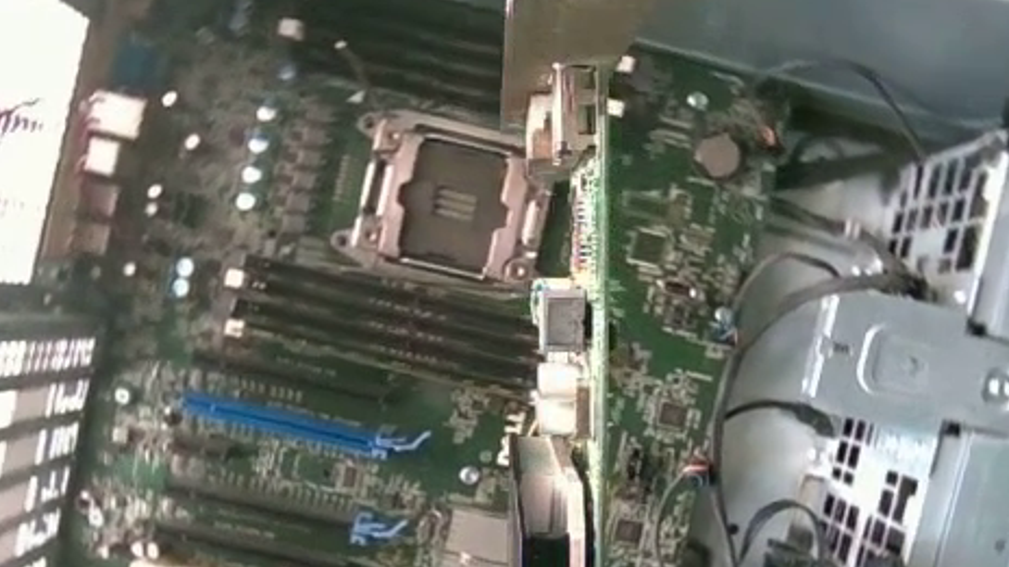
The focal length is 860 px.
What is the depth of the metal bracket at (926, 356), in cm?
32.6
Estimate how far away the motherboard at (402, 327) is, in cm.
39.4
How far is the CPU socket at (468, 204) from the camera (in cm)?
39.0
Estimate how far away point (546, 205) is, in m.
0.395
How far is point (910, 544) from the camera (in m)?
0.331
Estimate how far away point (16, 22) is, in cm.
30.3
